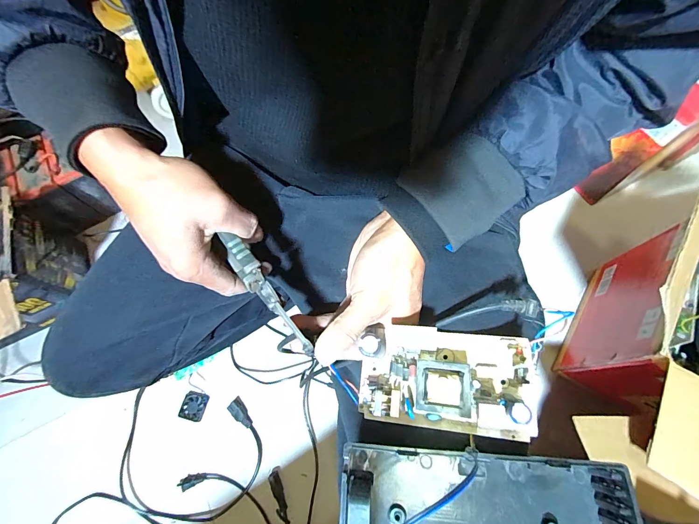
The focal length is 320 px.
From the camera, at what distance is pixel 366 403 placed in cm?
25.1

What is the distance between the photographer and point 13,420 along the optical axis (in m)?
0.698

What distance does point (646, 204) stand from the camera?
82.8cm

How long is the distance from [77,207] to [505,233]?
1006mm

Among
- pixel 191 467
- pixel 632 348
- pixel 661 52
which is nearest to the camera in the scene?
pixel 661 52

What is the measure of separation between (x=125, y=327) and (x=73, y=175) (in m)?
0.649

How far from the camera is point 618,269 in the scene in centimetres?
67.4

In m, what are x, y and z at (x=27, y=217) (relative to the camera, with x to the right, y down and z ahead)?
(-0.700, -0.096, 0.696)

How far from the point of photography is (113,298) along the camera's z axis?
36.4cm

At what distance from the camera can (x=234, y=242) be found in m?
0.266

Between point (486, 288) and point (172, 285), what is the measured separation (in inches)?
13.61

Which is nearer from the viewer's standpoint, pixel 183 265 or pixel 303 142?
pixel 183 265

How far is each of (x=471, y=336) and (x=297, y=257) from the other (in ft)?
0.637

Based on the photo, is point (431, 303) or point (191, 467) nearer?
point (431, 303)

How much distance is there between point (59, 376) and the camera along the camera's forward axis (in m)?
0.368

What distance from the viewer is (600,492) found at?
8.15 inches

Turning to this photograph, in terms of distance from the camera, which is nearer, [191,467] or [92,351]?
[92,351]

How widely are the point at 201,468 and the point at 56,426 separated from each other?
370 mm

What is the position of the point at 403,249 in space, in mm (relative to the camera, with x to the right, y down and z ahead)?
(42, -10, 247)

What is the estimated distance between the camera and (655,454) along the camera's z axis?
372 mm

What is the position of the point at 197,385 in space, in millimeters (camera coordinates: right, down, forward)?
(-330, 268, 695)

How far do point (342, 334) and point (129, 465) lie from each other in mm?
670

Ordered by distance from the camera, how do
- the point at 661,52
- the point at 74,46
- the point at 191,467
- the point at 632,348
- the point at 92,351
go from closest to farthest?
the point at 661,52 → the point at 74,46 → the point at 92,351 → the point at 632,348 → the point at 191,467
